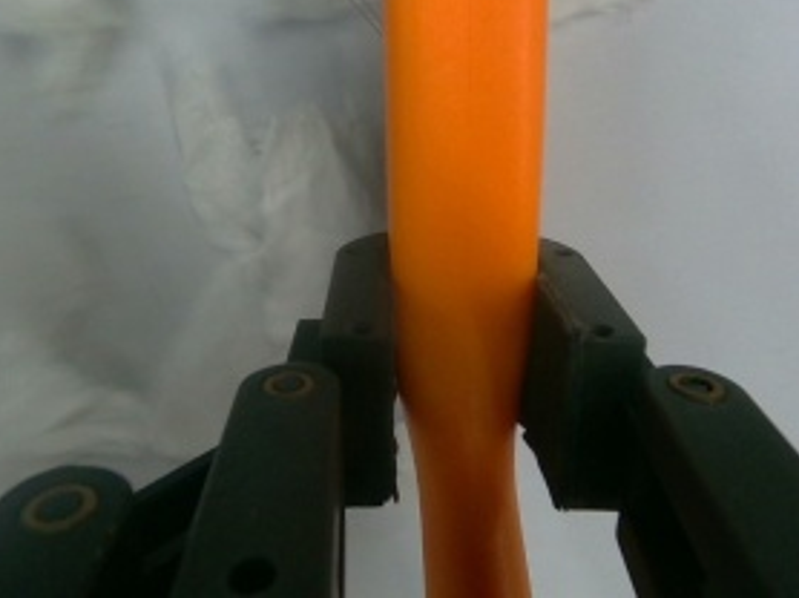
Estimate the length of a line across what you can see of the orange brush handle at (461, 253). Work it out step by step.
Actual span ≈ 2.0 cm
Edge pixels: (392, 253), (536, 253)
Apparent span = 536 - 392 = 144 px
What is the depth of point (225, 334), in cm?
15.2
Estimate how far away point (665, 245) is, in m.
0.169
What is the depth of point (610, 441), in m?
0.077
